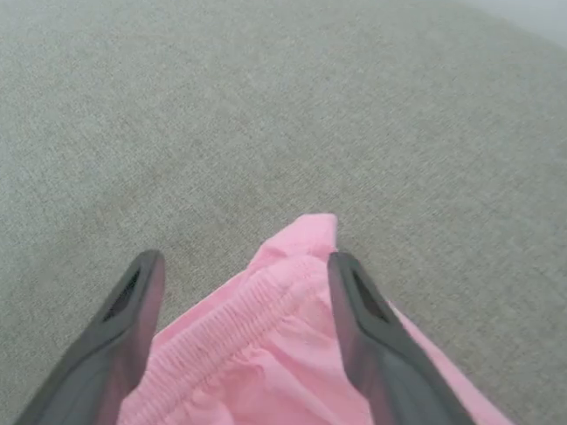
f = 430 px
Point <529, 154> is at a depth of 24.9 centimeters.
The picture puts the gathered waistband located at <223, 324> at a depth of 16.5 centimeters.
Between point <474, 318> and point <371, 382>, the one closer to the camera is point <371, 382>.
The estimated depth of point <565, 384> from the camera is 17.2 centimeters.
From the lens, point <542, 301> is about 19.4 centimeters away.
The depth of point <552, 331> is 18.6 centimeters.
